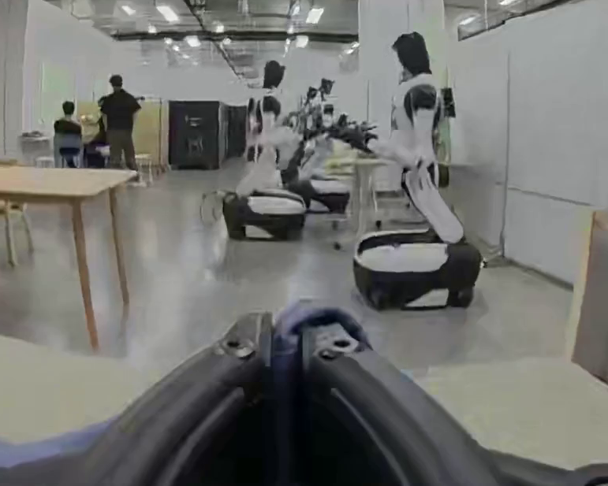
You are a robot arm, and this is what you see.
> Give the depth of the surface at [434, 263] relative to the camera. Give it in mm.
Around 2330 mm.
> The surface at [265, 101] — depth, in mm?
Around 3488 mm.
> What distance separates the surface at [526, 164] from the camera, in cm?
Around 276.9 cm.
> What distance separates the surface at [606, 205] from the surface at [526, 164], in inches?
Around 29.0 in.
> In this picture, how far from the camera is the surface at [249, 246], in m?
Around 3.694 m.
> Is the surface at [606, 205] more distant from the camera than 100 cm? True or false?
True.
